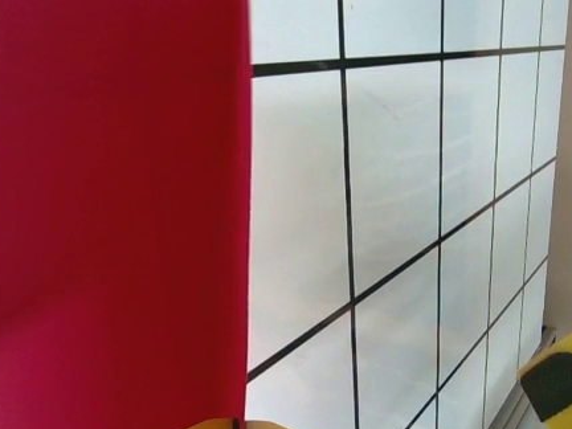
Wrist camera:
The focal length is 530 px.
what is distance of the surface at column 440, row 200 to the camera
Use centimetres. approx. 30.6 cm
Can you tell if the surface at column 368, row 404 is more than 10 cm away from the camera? yep
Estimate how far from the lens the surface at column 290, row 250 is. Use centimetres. approx. 19.2 cm
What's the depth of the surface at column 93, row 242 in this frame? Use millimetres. approx. 124 mm
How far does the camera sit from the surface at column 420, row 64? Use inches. approx. 10.5 in
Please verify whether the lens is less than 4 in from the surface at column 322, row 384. nope
